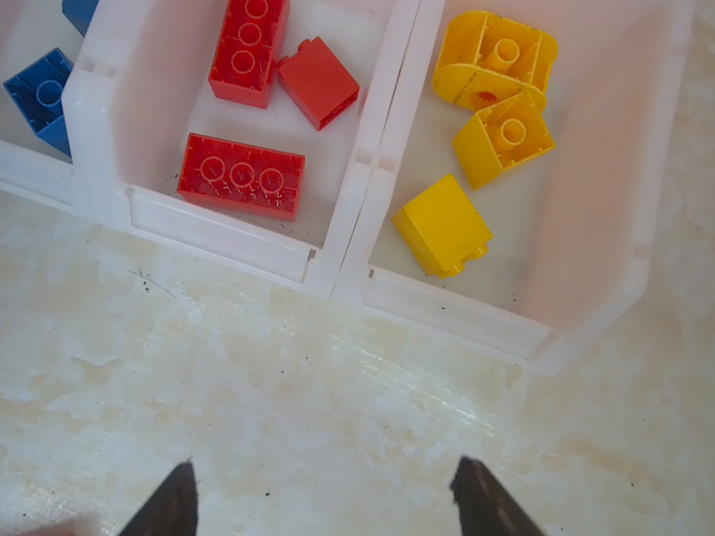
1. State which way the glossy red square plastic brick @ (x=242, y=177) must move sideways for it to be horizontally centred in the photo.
right
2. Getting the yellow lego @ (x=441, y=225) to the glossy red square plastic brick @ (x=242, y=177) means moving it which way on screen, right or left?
left
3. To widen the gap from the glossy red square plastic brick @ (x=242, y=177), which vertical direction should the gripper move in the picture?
down
